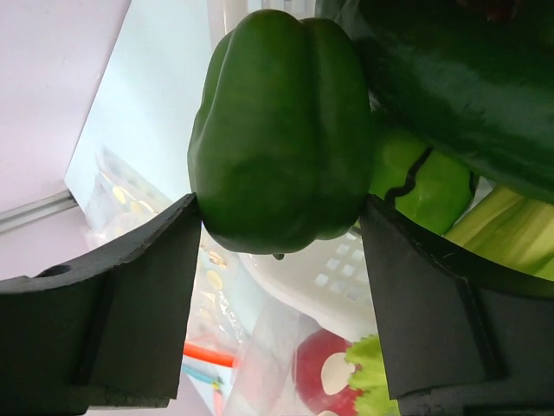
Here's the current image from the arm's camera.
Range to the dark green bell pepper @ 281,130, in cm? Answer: 10 centimeters.
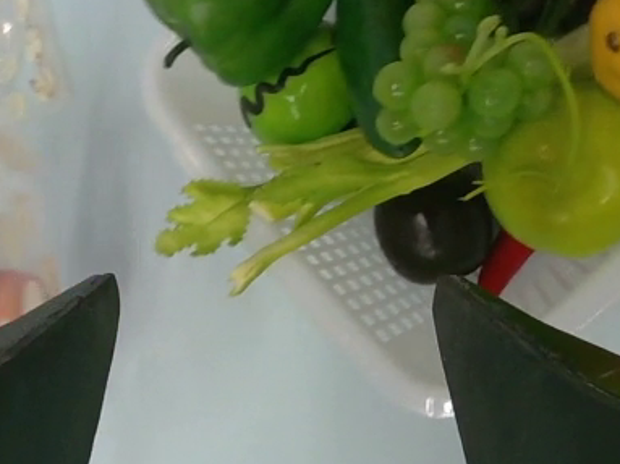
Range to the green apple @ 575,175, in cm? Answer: 25 centimeters.
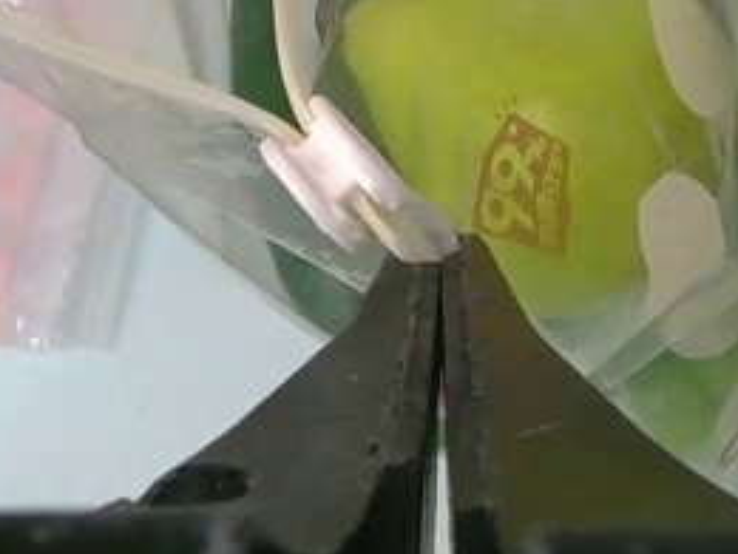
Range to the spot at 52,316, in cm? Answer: 48 centimeters.
